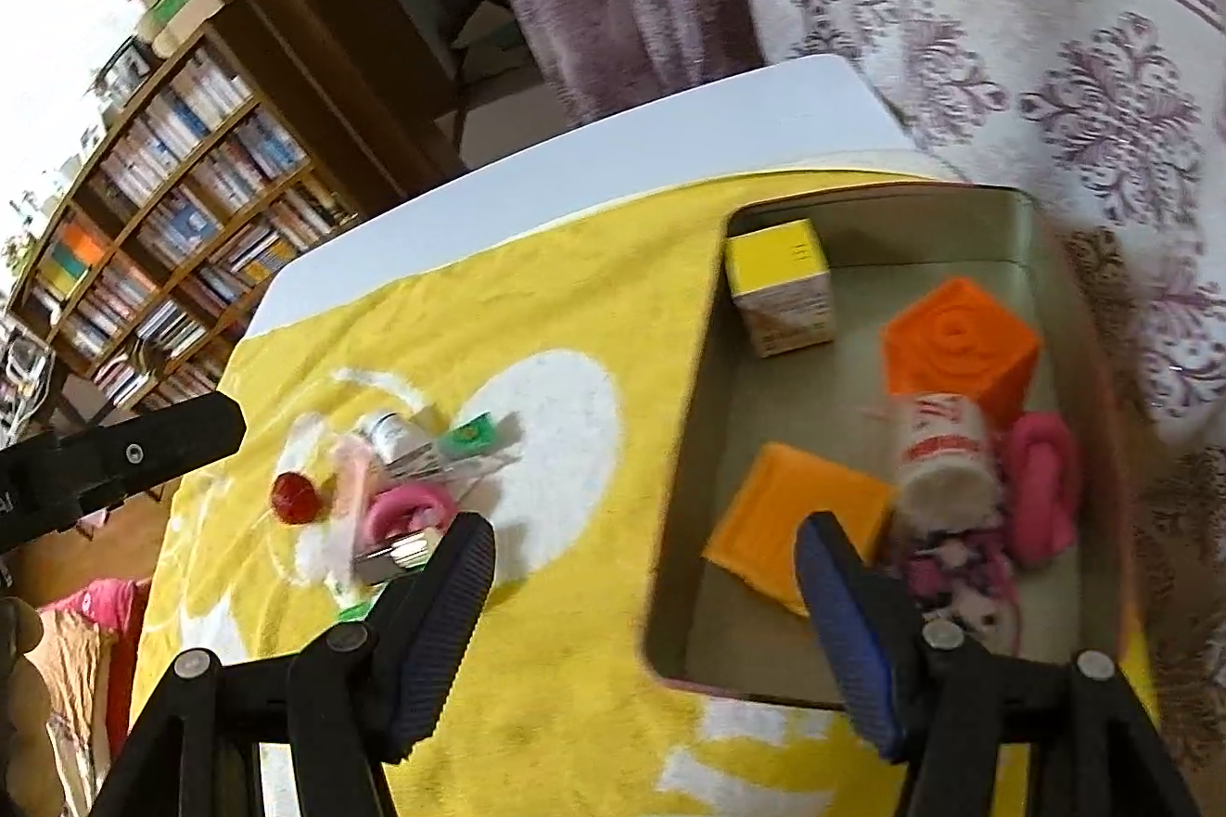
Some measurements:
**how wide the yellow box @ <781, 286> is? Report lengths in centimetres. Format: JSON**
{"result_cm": 4.9}

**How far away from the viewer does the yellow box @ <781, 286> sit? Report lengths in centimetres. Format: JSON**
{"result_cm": 26.5}

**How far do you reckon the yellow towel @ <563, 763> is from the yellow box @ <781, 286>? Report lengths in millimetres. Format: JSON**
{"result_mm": 251}

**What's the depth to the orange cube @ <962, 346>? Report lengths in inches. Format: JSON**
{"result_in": 8.3}

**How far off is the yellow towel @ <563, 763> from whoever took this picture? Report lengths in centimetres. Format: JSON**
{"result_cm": 21.9}

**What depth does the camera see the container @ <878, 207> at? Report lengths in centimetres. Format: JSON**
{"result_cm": 28.2}

